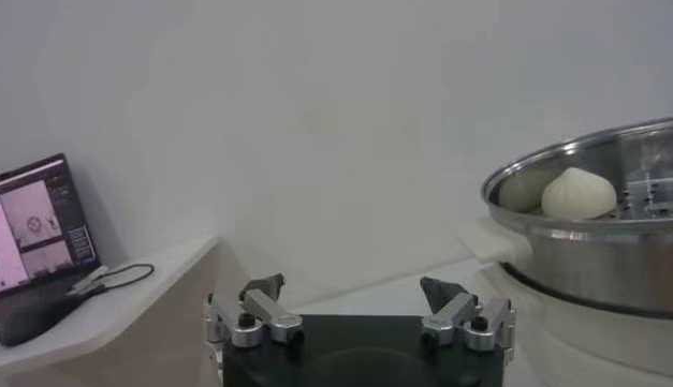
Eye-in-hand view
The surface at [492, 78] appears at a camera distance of 633 mm.
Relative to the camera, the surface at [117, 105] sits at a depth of 696 mm.
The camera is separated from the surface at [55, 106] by 705 mm.
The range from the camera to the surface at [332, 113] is 671 mm.
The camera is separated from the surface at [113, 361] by 840 mm.
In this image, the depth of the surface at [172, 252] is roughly 696 mm.
